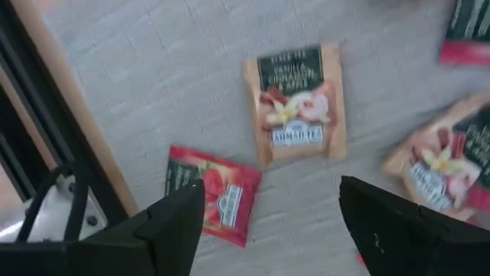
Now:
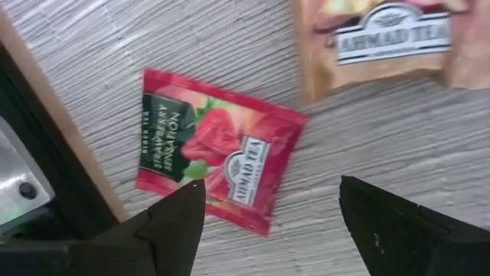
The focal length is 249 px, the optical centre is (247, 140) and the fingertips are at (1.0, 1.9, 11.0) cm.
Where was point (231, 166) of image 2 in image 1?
[221, 202]
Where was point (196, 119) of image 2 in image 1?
[200, 174]
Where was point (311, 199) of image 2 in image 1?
[271, 222]
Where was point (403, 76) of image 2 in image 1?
[306, 153]
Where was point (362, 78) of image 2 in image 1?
[287, 154]
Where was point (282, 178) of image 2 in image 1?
[251, 209]
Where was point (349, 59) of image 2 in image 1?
[279, 145]
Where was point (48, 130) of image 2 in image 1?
[105, 180]
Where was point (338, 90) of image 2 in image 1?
[276, 159]
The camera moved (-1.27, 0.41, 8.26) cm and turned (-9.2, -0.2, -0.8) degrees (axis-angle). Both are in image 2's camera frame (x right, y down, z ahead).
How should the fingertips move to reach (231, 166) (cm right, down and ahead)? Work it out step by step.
In image 1: (221, 202)
Lens distortion: small, but the shift is too small to rely on once the turn is undone
Estimated depth ~ 11.7 cm
Right of the camera = (x - centre x) * depth / focal length = (231 - 247) * 11.7 / 249 = -0.8 cm
Down from the camera = (y - centre y) * depth / focal length = (166 - 140) * 11.7 / 249 = 1.2 cm
From the fingertips = (right, down, depth) - fingertips = (-0.8, 1.2, 11.7) - (1.0, 1.9, 11.0) = (-1.8, -0.7, 0.7) cm
Between the fingers? maybe
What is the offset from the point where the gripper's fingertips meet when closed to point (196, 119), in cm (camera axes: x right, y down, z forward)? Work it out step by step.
In image 1: (200, 174)
Lens distortion: small, but the shift is too small to rely on once the turn is undone
Estimated depth ~ 11.5 cm
Right of the camera = (x - centre x) * depth / focal length = (196 - 247) * 11.5 / 249 = -2.4 cm
Down from the camera = (y - centre y) * depth / focal length = (119 - 140) * 11.5 / 249 = -1.0 cm
From the fingertips = (right, down, depth) - fingertips = (-2.4, -1.0, 11.5) - (1.0, 1.9, 11.0) = (-3.4, -2.9, 0.5) cm
Between the fingers? no
